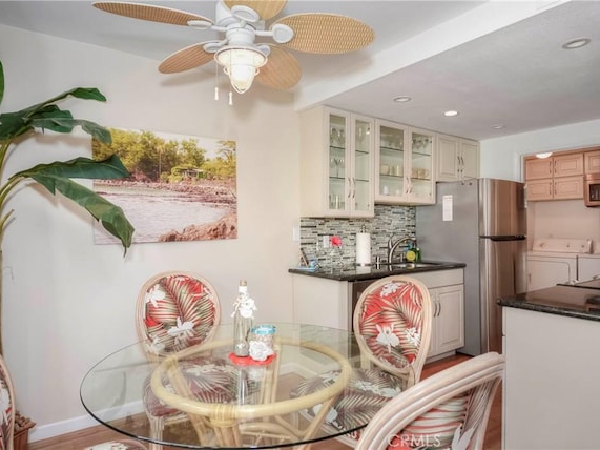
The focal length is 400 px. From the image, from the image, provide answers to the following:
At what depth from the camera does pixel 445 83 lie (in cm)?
278

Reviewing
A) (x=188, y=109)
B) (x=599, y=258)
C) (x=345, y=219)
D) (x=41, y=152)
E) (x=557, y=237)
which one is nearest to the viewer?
(x=41, y=152)

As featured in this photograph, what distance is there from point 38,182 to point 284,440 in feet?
6.04

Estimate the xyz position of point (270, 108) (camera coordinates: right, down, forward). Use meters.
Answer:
(-0.25, -0.98, 3.34)

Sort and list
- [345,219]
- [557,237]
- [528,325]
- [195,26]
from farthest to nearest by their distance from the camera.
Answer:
[557,237] > [345,219] > [528,325] > [195,26]

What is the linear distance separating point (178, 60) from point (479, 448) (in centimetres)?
193

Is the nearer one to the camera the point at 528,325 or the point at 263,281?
the point at 528,325

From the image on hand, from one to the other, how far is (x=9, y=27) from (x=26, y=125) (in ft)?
2.38

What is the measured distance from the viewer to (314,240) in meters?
3.61

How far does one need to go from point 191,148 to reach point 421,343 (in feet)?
6.67

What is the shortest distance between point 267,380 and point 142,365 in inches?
23.2

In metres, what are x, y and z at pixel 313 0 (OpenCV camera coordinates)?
(0.07, -1.17, 2.06)

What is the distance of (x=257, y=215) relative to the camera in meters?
3.25

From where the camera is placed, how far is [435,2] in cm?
208

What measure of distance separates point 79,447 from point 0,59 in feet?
7.43

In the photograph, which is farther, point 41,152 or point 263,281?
point 263,281

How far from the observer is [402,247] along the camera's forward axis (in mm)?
4289

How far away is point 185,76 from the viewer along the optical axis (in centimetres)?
288

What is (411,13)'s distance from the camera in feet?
7.13

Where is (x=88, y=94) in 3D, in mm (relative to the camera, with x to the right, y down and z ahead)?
(-1142, -707, 2129)

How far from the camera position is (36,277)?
91.6 inches

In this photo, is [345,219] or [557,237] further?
[557,237]

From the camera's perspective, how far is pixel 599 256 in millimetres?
4916
